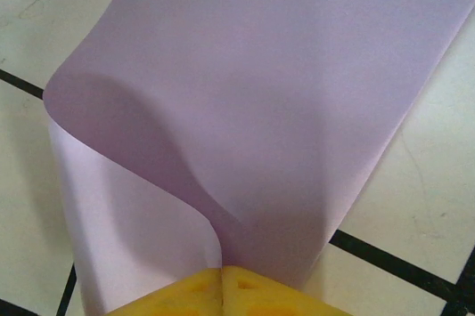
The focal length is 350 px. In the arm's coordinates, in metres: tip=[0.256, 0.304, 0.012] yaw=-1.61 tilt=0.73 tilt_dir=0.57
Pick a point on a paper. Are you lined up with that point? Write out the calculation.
Paper: pixel (248, 74)
Going straight down, the gripper lands at: (225, 285)
Error right in the picture ≈ 0.010 m
Error up in the picture ≈ 0.057 m
Picture right, in the arm's axes = (cos(yaw), sin(yaw)) = (cos(-1.61), sin(-1.61)) = (-0.039, -0.999)
Picture up, in the arm's axes = (-sin(yaw), cos(yaw)) = (0.999, -0.039)
Move = error right * picture right + error up * picture up = 0.010 * (-0.039, -0.999) + 0.057 * (0.999, -0.039) = (0.057, -0.012) m
Target = tip + move = (0.256, 0.304) + (0.057, -0.012) = (0.313, 0.292) m
Distance to move = sqrt(0.057^2 + (-0.012)^2) = 0.058 m
Lined up (within 0.02 m)? 0.058 >= 0.02, so no
